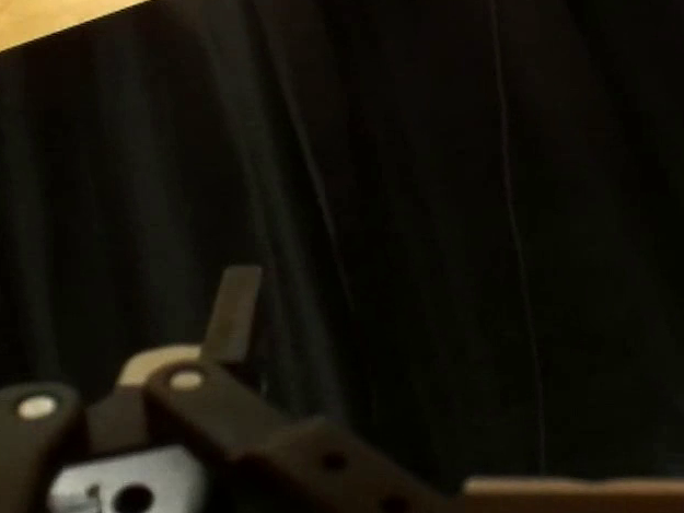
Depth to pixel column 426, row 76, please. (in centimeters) About 67.7 cm
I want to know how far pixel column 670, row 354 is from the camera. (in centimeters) About 56.4 cm
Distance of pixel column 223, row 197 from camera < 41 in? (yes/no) Yes
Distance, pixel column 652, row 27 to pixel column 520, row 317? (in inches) About 10.8 in
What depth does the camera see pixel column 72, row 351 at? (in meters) About 0.635 m
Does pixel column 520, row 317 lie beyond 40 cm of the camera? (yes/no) Yes
